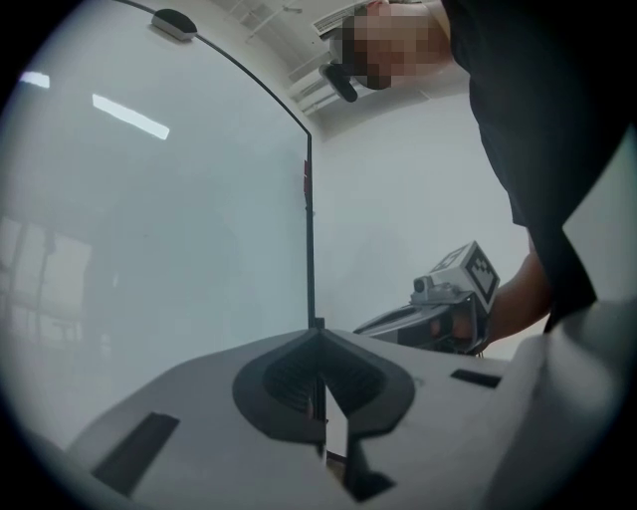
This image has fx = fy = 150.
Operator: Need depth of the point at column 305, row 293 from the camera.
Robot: I'd say 290 mm.
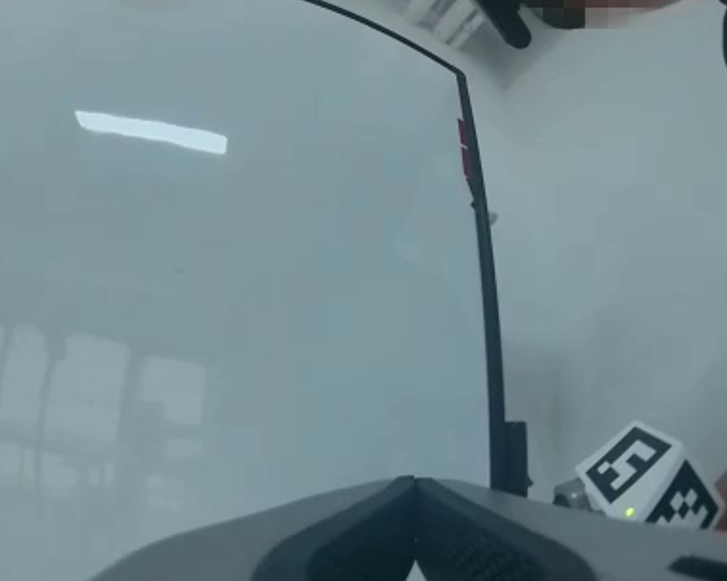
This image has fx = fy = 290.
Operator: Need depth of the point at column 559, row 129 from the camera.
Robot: I'd say 871 mm.
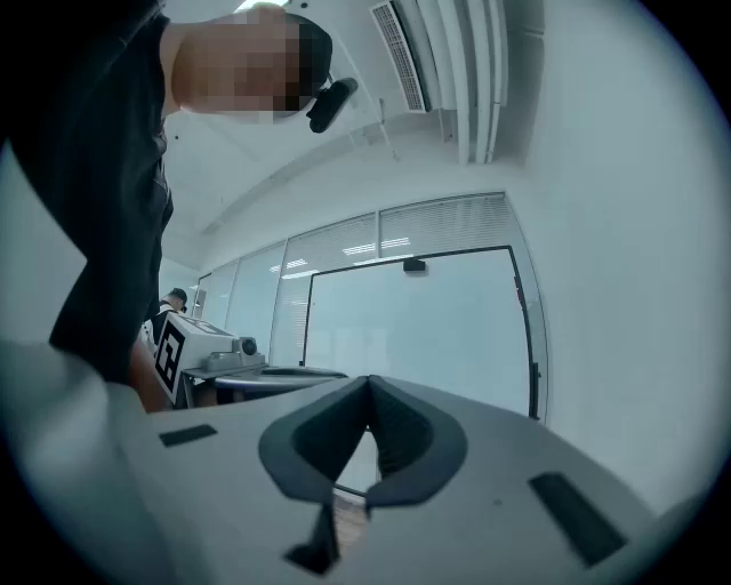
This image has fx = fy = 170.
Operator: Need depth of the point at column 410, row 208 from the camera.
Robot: I'd say 1398 mm.
